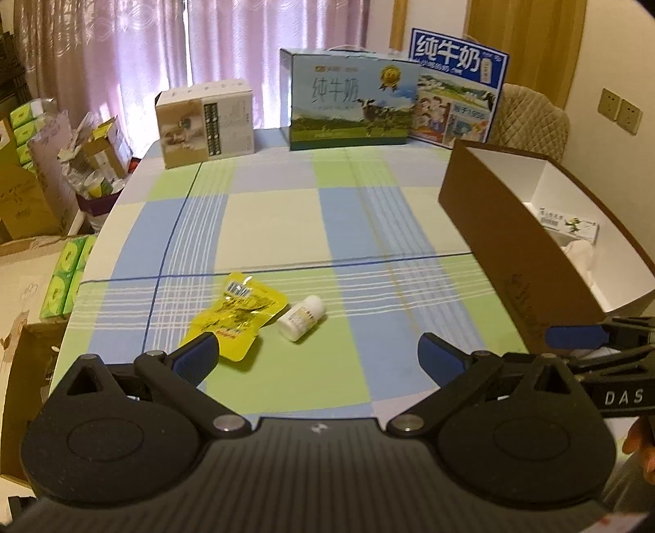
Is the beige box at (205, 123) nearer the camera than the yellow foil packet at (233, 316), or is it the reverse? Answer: The yellow foil packet.
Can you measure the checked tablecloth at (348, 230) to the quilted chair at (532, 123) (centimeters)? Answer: 74.7 centimeters.
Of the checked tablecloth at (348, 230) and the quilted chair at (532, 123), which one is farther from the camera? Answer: The quilted chair.
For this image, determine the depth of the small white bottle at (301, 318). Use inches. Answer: 11.1 inches.
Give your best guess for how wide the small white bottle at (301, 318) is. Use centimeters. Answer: 2.8 centimeters.
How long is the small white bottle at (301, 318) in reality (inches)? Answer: 2.0 inches.
